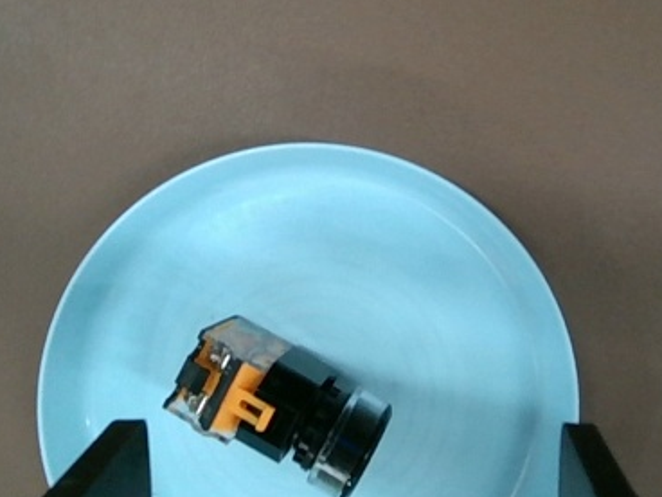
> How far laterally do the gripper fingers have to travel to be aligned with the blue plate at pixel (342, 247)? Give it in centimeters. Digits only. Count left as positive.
+1.0
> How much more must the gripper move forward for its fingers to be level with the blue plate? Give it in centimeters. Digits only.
8.9
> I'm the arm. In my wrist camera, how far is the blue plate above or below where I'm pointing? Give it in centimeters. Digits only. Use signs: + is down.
-3.7
